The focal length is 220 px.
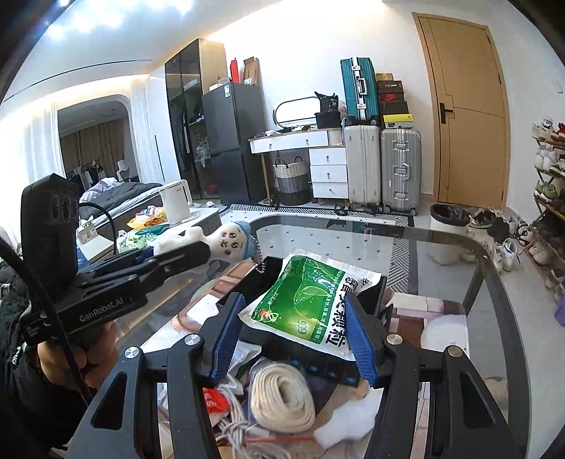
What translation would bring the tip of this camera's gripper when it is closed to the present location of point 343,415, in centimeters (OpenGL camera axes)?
(4.2, -10.9, -1.0)

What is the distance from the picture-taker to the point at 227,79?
6.196ft

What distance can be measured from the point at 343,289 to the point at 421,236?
0.48 m

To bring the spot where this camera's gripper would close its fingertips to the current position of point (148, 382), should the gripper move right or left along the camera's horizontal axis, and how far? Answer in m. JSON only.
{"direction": "left", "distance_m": 0.054}

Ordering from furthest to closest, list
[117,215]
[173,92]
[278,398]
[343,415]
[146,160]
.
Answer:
[146,160]
[173,92]
[117,215]
[278,398]
[343,415]

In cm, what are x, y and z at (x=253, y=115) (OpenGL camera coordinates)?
(-44.8, 145.7, -211.1)

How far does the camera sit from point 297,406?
168mm

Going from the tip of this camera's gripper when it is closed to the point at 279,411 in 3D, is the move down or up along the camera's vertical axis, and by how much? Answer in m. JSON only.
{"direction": "down", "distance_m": 0.117}

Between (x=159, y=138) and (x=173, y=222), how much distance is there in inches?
100.48

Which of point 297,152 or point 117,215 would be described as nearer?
point 117,215

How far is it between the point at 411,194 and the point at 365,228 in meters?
1.33

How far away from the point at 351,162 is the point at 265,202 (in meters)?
1.08

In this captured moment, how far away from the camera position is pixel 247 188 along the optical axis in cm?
230.1

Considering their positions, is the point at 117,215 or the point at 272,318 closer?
the point at 272,318

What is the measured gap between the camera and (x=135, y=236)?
2.679 ft

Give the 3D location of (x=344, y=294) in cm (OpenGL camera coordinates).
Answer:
(2.9, -2.8, -11.6)

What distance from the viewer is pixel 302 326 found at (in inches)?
4.20

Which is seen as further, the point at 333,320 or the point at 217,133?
the point at 217,133

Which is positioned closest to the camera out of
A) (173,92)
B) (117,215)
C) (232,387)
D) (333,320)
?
(333,320)

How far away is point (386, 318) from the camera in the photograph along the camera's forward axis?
210 millimetres

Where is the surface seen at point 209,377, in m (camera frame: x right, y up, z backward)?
(-0.028, -0.044, -0.059)

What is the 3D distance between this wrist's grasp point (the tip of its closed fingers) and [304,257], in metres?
0.03

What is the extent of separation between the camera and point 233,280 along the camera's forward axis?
0.40 metres

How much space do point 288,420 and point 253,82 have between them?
2835 millimetres

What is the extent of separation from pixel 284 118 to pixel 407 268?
228.8 cm

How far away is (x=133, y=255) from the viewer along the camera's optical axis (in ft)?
0.54

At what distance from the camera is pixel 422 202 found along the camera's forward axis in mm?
1893
